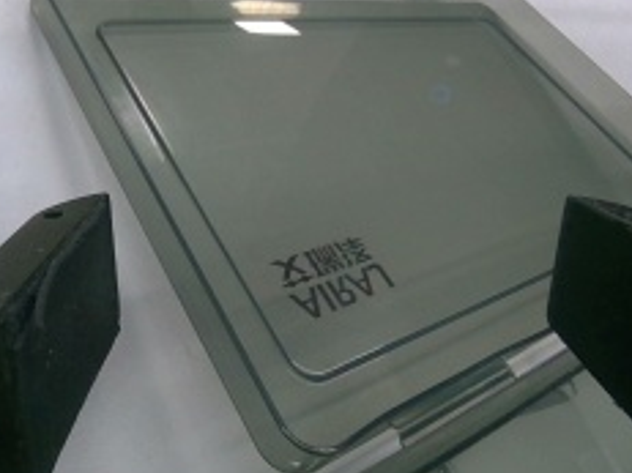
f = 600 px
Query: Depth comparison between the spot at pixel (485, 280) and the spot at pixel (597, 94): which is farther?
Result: the spot at pixel (597, 94)
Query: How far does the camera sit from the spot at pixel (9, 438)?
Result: 0.062 m
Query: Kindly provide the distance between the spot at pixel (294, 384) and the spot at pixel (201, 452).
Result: 0.025 m
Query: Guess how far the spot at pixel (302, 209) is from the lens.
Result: 0.159 m
